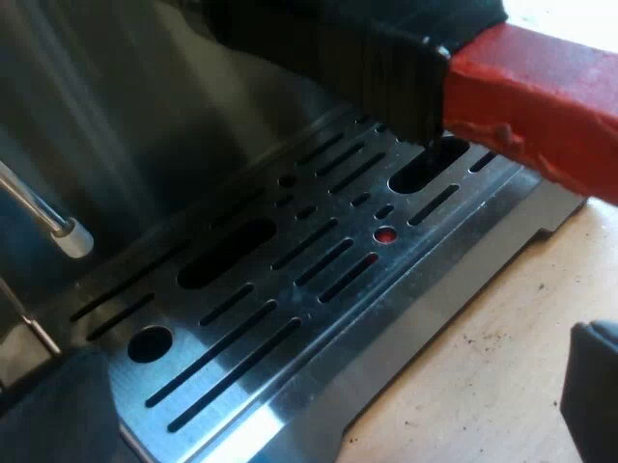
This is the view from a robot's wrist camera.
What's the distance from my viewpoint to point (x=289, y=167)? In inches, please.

about 12.5 in

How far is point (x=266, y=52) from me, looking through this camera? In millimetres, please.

about 142 mm

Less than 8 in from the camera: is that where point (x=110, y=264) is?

no

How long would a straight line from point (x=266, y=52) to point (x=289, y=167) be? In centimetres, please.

about 17.5 cm

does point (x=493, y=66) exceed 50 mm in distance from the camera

yes

